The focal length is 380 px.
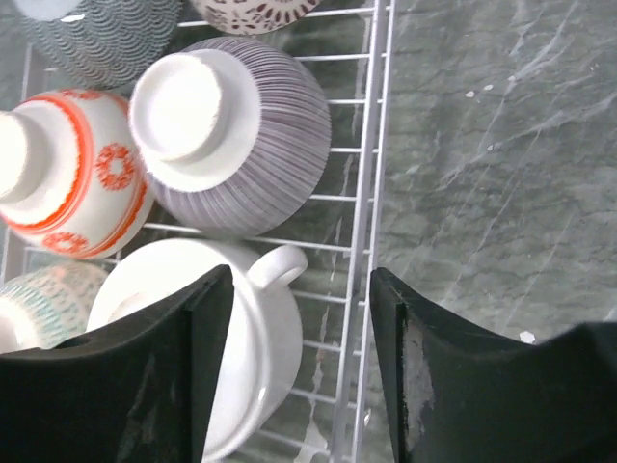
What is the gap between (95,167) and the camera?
0.210m

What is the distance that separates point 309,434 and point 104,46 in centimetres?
27.6

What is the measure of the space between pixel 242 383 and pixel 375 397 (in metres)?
0.106

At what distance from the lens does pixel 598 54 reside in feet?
0.685

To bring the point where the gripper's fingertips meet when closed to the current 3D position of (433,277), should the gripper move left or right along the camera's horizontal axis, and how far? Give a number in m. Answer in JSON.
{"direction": "right", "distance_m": 0.074}

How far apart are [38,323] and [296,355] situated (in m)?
0.143

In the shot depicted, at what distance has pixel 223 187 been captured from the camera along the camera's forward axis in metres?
0.177

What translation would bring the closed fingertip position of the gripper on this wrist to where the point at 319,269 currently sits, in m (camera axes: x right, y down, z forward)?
(0.006, 0.010, 0.101)

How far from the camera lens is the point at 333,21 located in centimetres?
25.9

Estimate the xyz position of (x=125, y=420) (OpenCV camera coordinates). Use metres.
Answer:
(-0.034, 0.034, 0.067)

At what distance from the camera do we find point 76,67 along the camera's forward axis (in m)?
0.232

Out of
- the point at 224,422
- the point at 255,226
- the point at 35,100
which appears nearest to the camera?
the point at 224,422

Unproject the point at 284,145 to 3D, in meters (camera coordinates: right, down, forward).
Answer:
(-0.015, -0.039, 0.179)

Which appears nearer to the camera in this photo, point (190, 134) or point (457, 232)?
point (190, 134)

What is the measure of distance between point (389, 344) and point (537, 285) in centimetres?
14.6

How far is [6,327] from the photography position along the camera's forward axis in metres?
0.200

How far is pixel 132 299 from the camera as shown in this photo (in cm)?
17.5

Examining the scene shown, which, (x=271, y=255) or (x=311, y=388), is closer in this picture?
(x=271, y=255)

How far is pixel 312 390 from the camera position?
0.807 ft

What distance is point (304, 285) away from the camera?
0.253 metres

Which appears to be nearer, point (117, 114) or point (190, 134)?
point (190, 134)

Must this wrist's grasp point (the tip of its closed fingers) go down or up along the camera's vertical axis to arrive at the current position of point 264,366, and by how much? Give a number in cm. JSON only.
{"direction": "down", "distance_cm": 4.3}

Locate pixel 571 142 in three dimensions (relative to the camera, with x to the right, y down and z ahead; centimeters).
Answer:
(14.3, -4.8, 21.0)

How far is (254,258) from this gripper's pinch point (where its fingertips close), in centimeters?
5.0

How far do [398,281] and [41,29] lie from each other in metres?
0.248

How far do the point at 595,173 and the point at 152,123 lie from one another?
232 mm

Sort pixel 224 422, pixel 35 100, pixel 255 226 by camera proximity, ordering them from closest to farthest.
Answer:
pixel 224 422, pixel 255 226, pixel 35 100
